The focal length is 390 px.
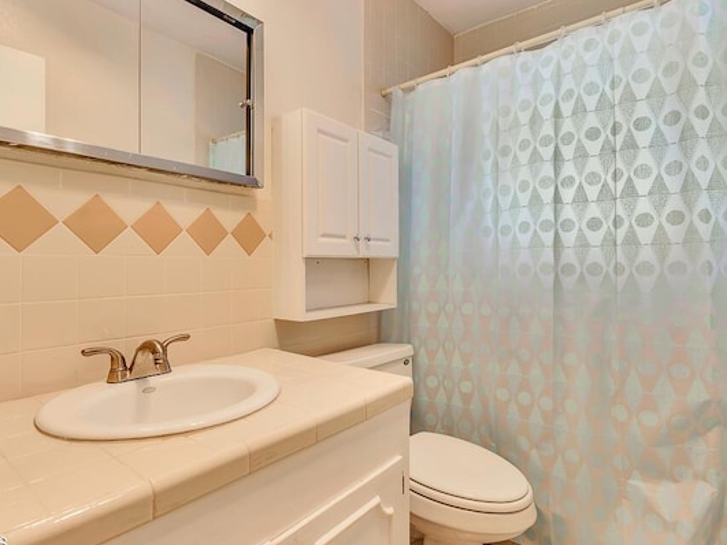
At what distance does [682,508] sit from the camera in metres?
1.23

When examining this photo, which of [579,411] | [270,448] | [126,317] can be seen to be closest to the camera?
[270,448]

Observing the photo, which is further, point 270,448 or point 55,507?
point 270,448

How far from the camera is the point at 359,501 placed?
815 mm

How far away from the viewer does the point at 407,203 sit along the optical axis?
71.3 inches

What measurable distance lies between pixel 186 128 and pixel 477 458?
1407mm

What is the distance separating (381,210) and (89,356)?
42.8 inches

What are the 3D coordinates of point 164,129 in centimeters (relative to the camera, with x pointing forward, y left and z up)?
(104, 53, 38)

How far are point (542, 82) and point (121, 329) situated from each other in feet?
5.24

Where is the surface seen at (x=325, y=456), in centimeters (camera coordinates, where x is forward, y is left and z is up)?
(74, 7, -35)

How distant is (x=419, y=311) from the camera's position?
1759mm

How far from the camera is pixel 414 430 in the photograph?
1.80 meters

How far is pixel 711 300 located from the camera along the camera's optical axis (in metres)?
1.19

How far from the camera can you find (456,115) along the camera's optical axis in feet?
5.44

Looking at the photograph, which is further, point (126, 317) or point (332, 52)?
point (332, 52)

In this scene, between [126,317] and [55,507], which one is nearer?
[55,507]

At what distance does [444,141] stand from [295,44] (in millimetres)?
708

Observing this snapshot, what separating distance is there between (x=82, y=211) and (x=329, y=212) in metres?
0.71

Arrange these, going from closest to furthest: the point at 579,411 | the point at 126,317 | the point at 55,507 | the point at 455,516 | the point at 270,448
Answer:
1. the point at 55,507
2. the point at 270,448
3. the point at 126,317
4. the point at 455,516
5. the point at 579,411

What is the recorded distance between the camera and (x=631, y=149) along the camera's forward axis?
1303 millimetres

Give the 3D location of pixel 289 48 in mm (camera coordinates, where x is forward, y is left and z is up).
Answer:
(1409, 267, 800)

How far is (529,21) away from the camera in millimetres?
2101

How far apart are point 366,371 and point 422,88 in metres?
1.33
